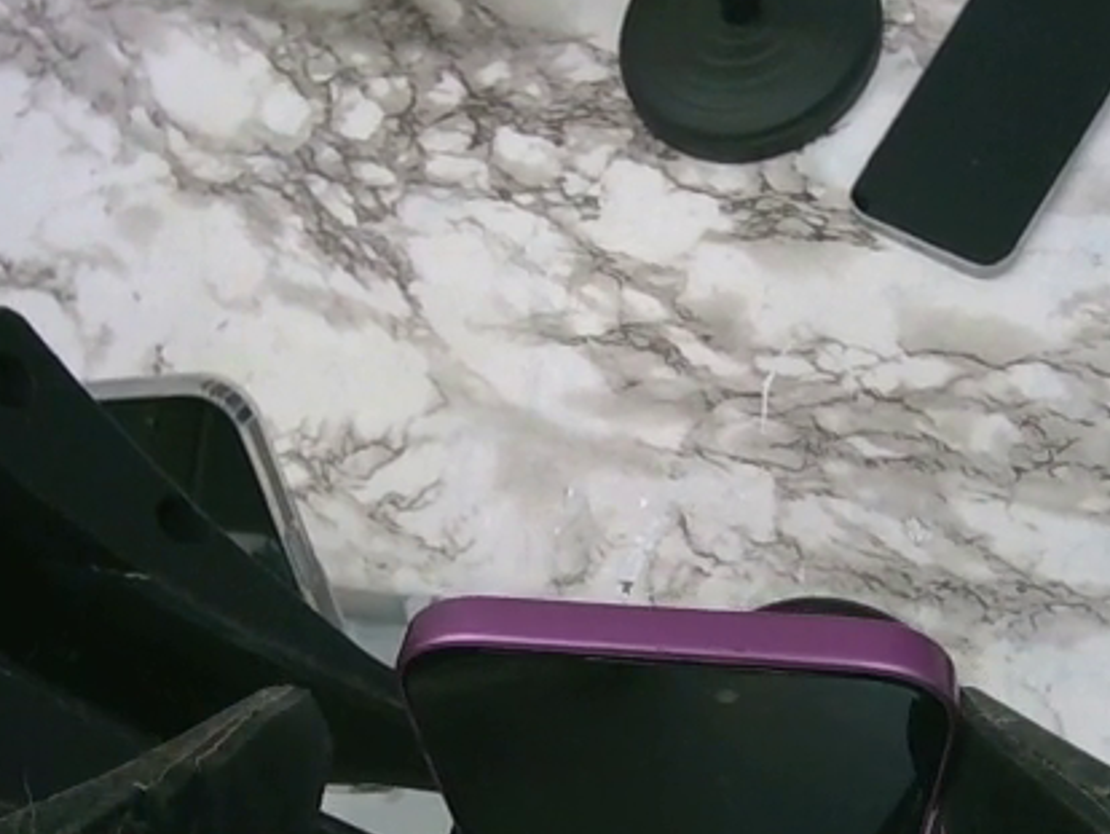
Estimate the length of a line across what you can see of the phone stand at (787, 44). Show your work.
Physical span ~ 10.9 cm
Endpoints: (620, 44), (878, 44)
Span in pixels = 878 - 620 = 258 px
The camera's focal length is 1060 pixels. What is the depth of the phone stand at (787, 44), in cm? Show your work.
Depth = focal length * physical span / span in pixels = 1060 * 10.9 / 258 = 44.8 cm
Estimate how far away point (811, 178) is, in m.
0.431
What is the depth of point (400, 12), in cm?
50.0
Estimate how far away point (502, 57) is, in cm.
48.1
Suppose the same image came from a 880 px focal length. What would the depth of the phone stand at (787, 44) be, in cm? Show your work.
Depth = focal length * physical span / span in pixels = 880 * 10.9 / 258 = 37.2 cm
